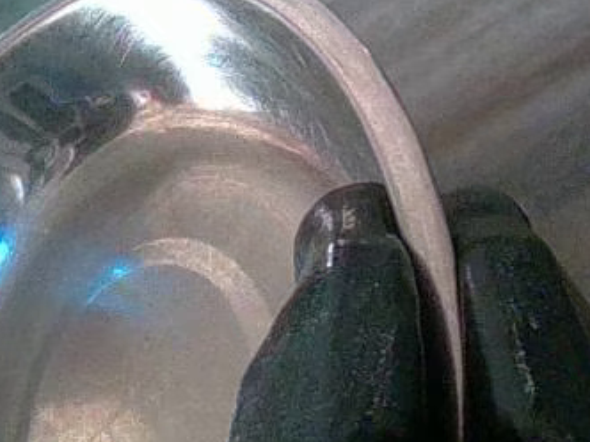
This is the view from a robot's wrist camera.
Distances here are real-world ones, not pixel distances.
1. Between the spot at x=223, y=228 and the spot at x=130, y=348, what's the distance?
approximately 33 millimeters
2. Between the spot at x=148, y=387 and the spot at x=473, y=57, what's the distance?
approximately 89 millimeters
3. Between the spot at x=71, y=261 and the spot at x=331, y=187, what's the distance?
approximately 77 millimeters
4. The spot at x=148, y=387 farther than the spot at x=473, y=57 by?
approximately 21 millimeters
5. Farther one, the spot at x=256, y=32 or the spot at x=223, y=228?
the spot at x=223, y=228
